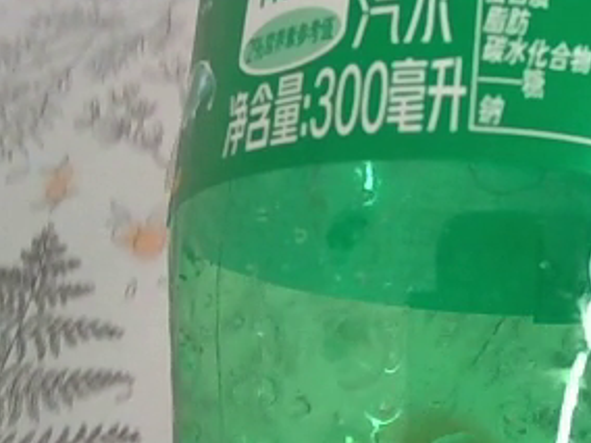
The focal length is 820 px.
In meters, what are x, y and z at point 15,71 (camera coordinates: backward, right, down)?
(-0.355, -0.112, -0.061)

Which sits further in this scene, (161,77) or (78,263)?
(161,77)

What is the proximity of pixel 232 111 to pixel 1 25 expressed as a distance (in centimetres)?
33.2

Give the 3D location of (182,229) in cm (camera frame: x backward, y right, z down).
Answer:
(-7.3, -0.9, 0.1)

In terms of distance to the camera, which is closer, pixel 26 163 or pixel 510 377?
pixel 510 377

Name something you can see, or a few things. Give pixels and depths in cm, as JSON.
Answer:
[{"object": "green bottle", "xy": [471, 258], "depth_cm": 5.8}]

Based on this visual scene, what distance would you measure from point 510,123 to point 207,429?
34 mm

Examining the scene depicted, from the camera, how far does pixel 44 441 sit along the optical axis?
0.265 m

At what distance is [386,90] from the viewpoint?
0.060 meters

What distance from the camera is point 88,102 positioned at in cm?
34.2

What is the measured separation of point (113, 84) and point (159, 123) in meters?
0.030

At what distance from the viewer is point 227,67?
0.071m

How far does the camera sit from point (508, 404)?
0.057m

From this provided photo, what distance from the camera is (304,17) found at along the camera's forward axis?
0.216 ft

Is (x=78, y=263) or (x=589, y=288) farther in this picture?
(x=78, y=263)

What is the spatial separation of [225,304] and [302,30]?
2.3 centimetres

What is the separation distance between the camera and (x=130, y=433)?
10.38 inches

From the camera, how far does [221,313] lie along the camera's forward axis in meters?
0.067
